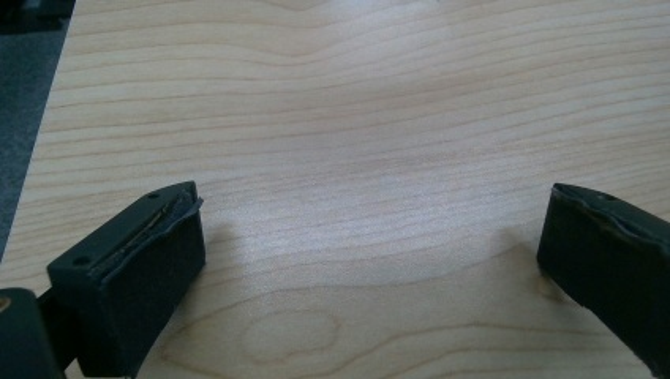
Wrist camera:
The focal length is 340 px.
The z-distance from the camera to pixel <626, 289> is 7.1 cm.
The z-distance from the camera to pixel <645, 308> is 6.7 cm.
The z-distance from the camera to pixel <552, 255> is 9.2 cm.
